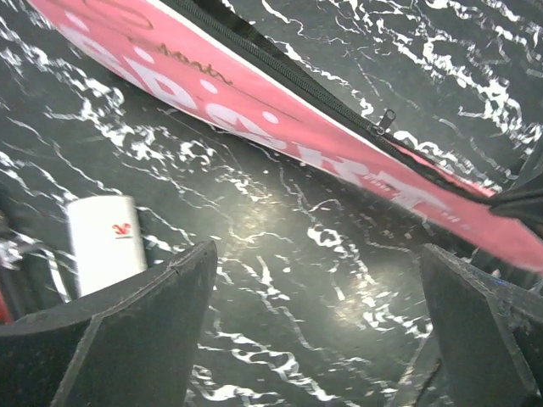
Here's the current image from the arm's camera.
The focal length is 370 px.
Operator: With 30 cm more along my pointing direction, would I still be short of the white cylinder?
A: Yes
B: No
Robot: B
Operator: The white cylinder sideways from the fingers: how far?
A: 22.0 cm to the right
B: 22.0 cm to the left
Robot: B
